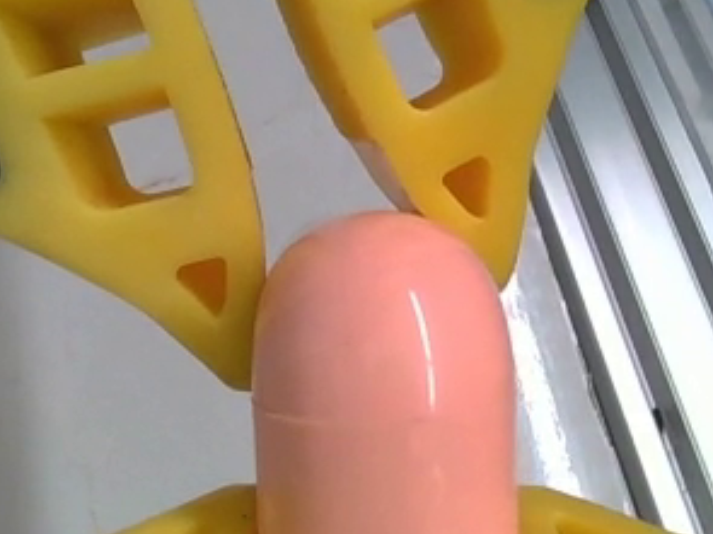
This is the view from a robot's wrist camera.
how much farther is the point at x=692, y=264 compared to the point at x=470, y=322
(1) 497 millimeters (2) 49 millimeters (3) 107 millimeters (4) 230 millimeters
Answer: (4)
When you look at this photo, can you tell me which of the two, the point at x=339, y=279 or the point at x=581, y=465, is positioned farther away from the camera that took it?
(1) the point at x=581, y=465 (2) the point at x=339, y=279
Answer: (1)
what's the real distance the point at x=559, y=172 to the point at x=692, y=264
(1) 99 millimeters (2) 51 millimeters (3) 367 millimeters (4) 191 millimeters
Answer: (2)
